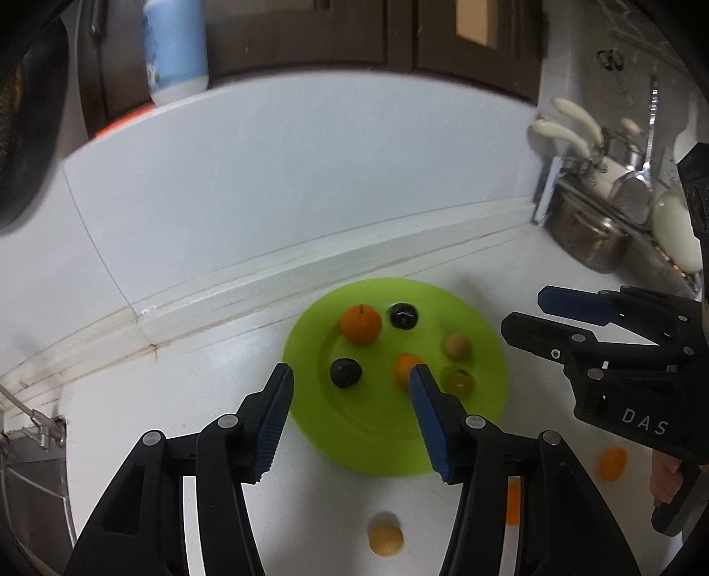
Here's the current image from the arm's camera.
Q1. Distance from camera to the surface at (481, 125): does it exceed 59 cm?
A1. no

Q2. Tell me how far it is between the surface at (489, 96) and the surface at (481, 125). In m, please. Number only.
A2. 0.048

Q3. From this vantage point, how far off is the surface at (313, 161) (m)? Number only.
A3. 0.242

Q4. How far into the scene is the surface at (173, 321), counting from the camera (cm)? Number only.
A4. 26.5

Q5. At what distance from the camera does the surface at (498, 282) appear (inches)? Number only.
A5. 13.6

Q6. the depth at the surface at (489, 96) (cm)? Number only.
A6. 25.6

